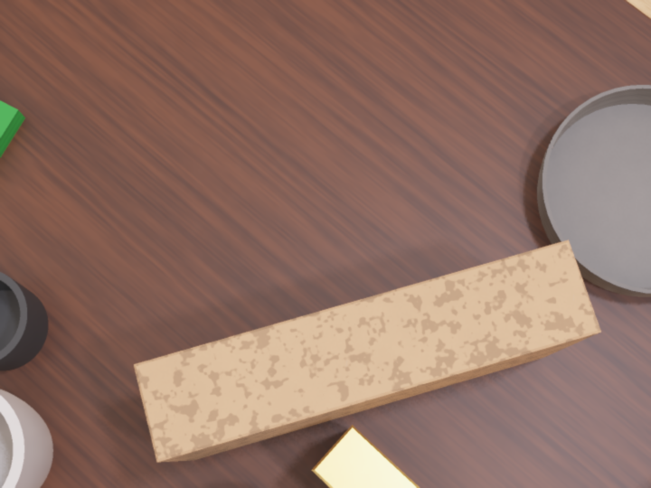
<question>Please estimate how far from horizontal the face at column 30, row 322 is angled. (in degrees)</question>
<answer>90</answer>
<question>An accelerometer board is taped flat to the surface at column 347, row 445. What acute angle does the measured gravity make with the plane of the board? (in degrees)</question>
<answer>90</answer>
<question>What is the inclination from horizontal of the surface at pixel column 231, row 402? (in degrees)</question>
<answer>0</answer>
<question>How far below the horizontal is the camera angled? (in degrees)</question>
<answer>77</answer>
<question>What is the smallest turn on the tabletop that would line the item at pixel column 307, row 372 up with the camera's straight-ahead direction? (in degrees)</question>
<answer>75</answer>
